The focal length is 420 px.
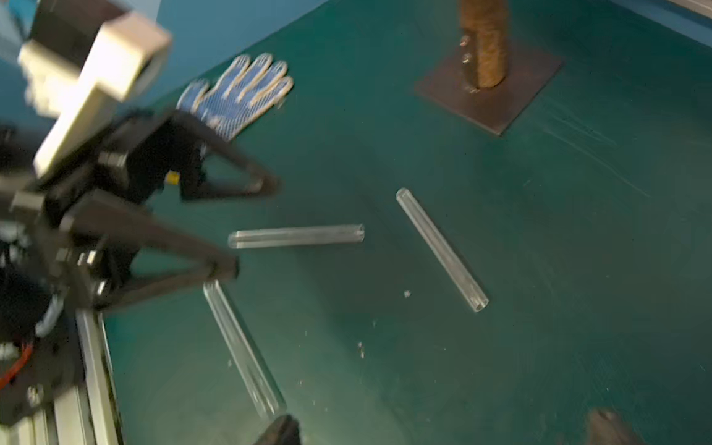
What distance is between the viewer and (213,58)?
72.1 cm

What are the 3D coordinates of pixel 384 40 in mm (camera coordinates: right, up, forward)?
(48, 257, 621)

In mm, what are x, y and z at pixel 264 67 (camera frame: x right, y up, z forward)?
(-131, 221, 662)

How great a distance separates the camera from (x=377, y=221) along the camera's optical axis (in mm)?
450

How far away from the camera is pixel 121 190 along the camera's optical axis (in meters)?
0.264

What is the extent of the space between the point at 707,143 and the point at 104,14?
50.8cm

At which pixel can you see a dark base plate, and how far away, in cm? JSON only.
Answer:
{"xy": [490, 95], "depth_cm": 49.3}

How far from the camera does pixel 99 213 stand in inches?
9.47

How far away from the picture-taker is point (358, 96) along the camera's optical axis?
1.870ft

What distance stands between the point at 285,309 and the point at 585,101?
39.9 centimetres

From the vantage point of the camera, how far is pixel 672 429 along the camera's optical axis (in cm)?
27.1

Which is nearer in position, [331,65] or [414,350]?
[414,350]

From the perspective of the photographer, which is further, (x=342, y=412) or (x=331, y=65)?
(x=331, y=65)

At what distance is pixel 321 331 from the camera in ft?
1.327

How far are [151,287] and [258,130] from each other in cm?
36.2

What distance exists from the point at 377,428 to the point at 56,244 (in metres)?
0.243

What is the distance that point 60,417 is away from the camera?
17.53 inches
